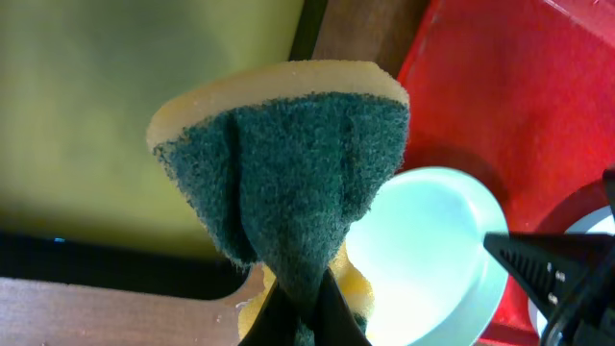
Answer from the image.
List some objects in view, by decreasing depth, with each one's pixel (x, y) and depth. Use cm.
light blue plate: [426, 262], 27.3 cm
red tray: [517, 96], 25.4 cm
black rectangular tray: [66, 261], 19.4 cm

